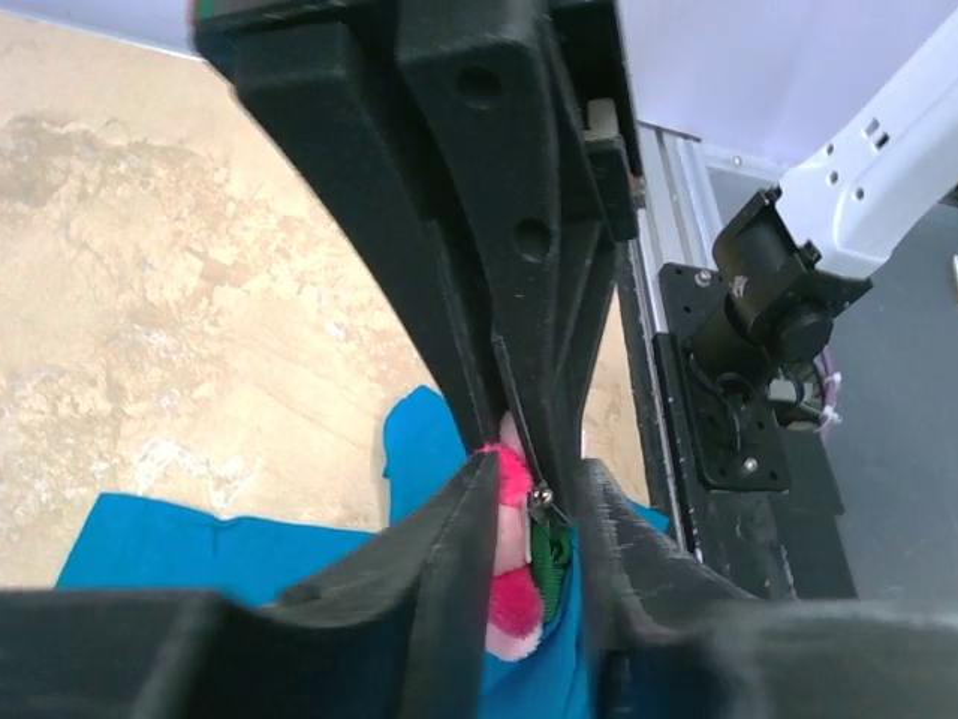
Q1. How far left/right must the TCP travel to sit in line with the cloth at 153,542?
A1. Left: 19.5 centimetres

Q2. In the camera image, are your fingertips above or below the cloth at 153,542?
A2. Above

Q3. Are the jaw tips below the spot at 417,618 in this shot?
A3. No

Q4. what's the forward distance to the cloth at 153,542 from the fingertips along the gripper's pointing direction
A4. 6.2 centimetres

